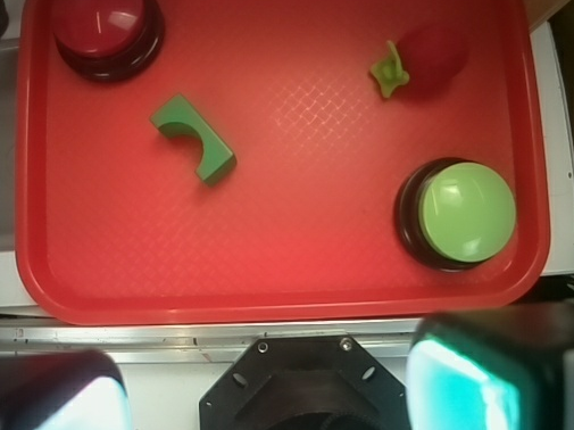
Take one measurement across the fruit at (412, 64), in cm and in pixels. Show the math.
True size ≈ 7.1 cm
Edge pixels: (378, 80), (466, 41)
Size in the image = sqrt((466 - 378)^2 + (80 - 41)^2) = 96 px
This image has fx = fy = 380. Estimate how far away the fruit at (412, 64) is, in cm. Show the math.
Distance = focal length * true size / size in the image = 380 * 7.1 / 96 = 28.1 cm
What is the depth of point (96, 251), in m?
0.294
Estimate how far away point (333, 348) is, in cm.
28.4
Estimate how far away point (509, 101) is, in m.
0.300
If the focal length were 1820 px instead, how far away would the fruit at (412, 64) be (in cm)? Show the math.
Distance = focal length * true size / size in the image = 1820 * 7.1 / 96 = 134.6 cm
